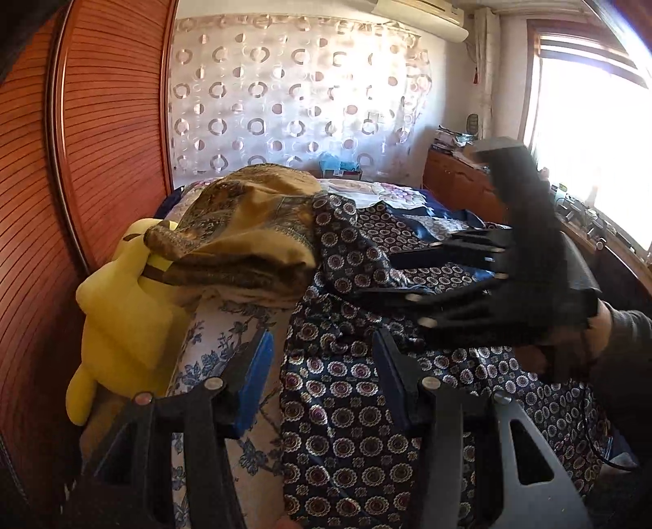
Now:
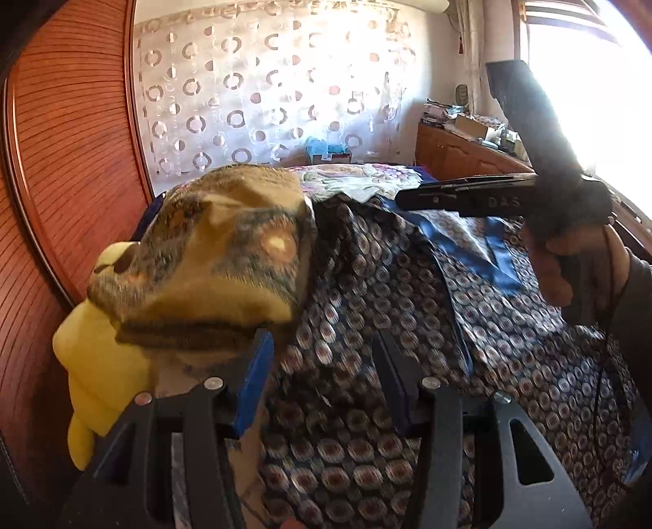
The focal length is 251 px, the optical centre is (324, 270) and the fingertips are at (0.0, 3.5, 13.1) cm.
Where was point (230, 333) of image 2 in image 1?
[269, 275]
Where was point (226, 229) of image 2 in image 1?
[266, 207]
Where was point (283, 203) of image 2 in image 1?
[312, 194]
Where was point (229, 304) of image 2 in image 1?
[276, 248]
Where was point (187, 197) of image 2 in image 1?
[230, 182]
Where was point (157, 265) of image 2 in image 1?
[205, 227]
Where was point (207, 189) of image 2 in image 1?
[246, 179]
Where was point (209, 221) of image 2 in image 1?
[251, 201]
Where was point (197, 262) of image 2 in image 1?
[243, 226]
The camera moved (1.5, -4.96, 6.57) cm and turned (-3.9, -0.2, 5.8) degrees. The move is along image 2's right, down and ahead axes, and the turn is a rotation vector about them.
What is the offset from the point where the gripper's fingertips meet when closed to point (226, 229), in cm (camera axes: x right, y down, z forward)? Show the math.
Match in image 1: (266, 207)
Lens distortion: small
Corrected for the turn = (266, 207) rotated by (3.9, 0.2, -5.8) degrees = (259, 195)
Parallax in y = 195 - 229 = -34 px
Pixels from centre = 195 - 270 = -75 px
Depth = (focal length * move down - pixels from centre * move ahead) / parallax = (251 * (-4.96) - (-75) * 6.57) / (-34) = (-1244.96 - (-492.75)) / (-34) = -752.21 / (-34) = 22.1 cm
Right of the camera ≈ -9.1 cm
Down from the camera ≈ -3.8 cm
From the fingertips = (right, down, depth) - fingertips = (-9.1, -3.8, 22.1) - (0.0, 3.5, 13.1) = (-9.1, -7.3, 9.0) cm
Between the fingers? no
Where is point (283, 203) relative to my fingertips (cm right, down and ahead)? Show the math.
Match in image 1: (312, 194)
Lens distortion: small
Corrected for the turn = (312, 194) rotated by (3.9, 0.2, -5.8) degrees = (304, 177)
Parallax in y = 177 - 203 = -26 px
Pixels from centre = 177 - 270 = -93 px
Depth = (focal length * move down - pixels from centre * move ahead) / parallax = (251 * (-4.96) - (-93) * 6.57) / (-26) = (-1244.96 - (-611.01)) / (-26) = -633.95 / (-26) = 24.4 cm
Right of the camera ≈ -4.1 cm
Down from the camera ≈ -6.8 cm
From the fingertips = (right, down, depth) - fingertips = (-4.1, -6.8, 24.4) - (0.0, 3.5, 13.1) = (-4.1, -10.3, 11.3) cm
Between the fingers? no
